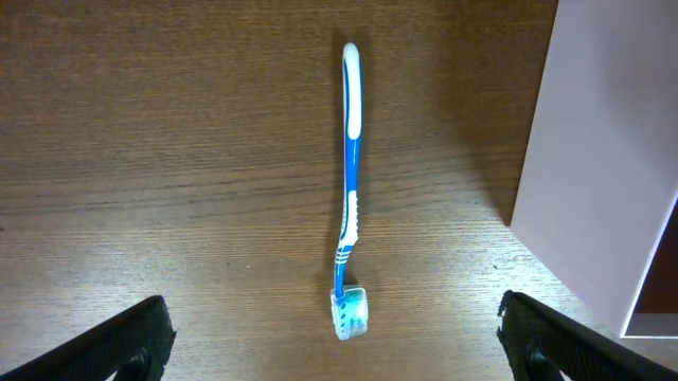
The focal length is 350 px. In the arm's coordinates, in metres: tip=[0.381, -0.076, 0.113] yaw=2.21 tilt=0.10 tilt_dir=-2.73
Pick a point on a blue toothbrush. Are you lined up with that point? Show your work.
Blue toothbrush: at (350, 295)
Where the gripper would land: (334, 176)
Error right in the picture ≈ 0.010 m
Error up in the picture ≈ -0.082 m
Picture right, in the arm's axes = (cos(yaw), sin(yaw)) = (cos(2.21), sin(2.21)) = (-0.597, 0.803)
Picture up, in the arm's axes = (-sin(yaw), cos(yaw)) = (-0.803, -0.597)
Move = error right * picture right + error up * picture up = 0.010 * (-0.597, 0.803) + (-0.082) * (-0.803, -0.597) = (0.060, 0.057) m
New position = tip + move = (0.381, -0.076) + (0.060, 0.057) = (0.441, -0.019) m
Distance to move = sqrt(0.060^2 + 0.057^2) = 0.083 m
Lined up (within 0.02 m)? 0.083 >= 0.02, so no
